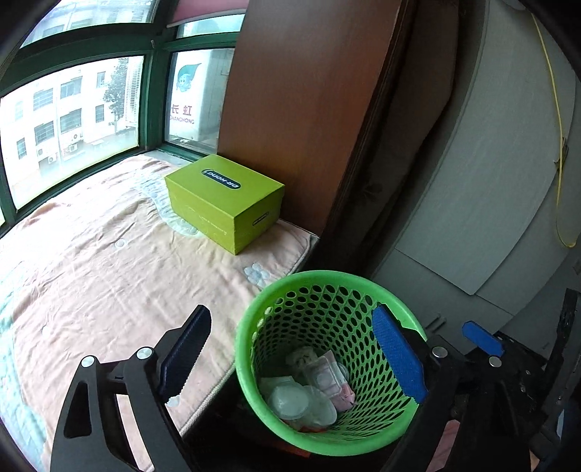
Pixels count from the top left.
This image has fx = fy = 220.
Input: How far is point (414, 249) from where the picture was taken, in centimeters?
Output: 62.7 centimeters
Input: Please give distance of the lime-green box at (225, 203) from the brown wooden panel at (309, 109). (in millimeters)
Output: 225 millimeters
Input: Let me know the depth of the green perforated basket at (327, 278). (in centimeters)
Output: 34.8 centimeters
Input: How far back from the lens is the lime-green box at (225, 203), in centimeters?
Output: 35.0 centimeters
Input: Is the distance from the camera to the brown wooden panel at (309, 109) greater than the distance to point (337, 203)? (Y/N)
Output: N
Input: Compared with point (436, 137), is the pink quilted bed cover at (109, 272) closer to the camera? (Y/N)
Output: Y
